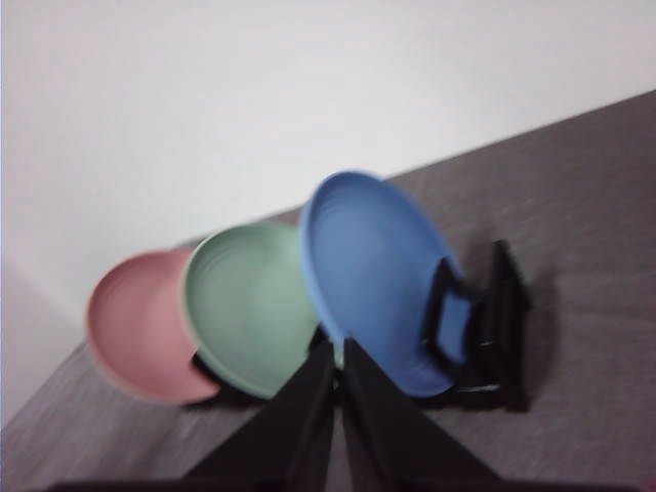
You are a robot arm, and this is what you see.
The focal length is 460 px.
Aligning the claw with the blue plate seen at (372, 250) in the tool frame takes 3.2 centimeters right and 8.2 centimeters down.
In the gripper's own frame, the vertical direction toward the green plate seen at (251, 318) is down.
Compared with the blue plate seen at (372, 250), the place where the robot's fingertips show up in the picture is lower.
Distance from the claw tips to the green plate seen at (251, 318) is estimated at 36.5 centimeters.
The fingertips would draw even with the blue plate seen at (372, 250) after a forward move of 27.8 centimeters.
